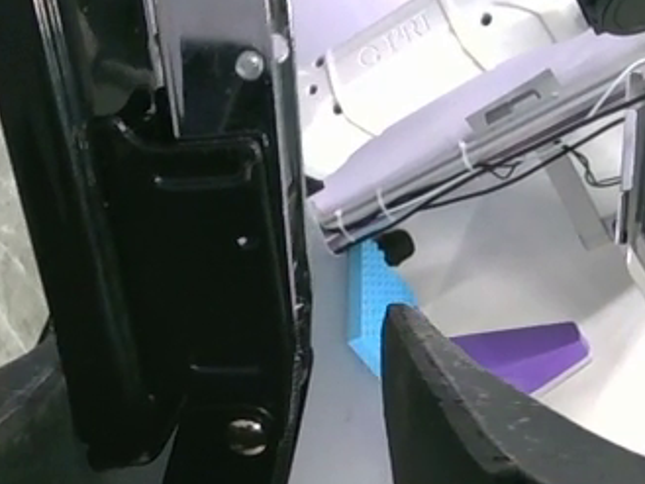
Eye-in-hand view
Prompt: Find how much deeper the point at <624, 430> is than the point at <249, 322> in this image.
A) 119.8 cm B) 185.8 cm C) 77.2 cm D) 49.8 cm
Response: A) 119.8 cm

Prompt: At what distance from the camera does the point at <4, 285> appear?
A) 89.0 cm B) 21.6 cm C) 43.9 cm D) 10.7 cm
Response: C) 43.9 cm

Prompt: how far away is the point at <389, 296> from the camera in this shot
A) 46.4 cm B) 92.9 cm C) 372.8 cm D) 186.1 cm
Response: B) 92.9 cm

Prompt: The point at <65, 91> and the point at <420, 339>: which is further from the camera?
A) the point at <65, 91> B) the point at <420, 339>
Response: B) the point at <420, 339>

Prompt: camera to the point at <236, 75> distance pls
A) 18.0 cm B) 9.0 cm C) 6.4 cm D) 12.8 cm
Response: B) 9.0 cm

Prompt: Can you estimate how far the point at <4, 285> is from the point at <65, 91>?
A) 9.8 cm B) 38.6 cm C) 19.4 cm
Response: B) 38.6 cm

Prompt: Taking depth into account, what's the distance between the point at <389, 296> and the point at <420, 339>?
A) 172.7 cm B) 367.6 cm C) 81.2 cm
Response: C) 81.2 cm

